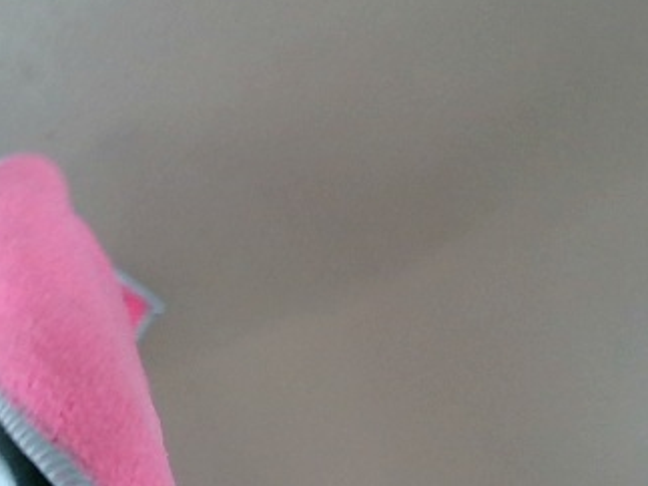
Kindly provide the distance between the towel located at (79, 368) and the point at (29, 484).
~3.2 cm.
Which of these two is further from the camera: the point at (203, 179), the towel located at (79, 368)?
The point at (203, 179).
Find the real distance, not the image one, between the point at (426, 207) and the point at (203, 179).
~15.2 cm.
So how far away from us is the point at (29, 484) in this picture?
~15.3 cm.
Estimate the extra distance from the camera to the point at (630, 484) compared with the point at (530, 55).
~8.7 cm.
Need depth of the point at (27, 342) from the camera.
~14.4 cm.
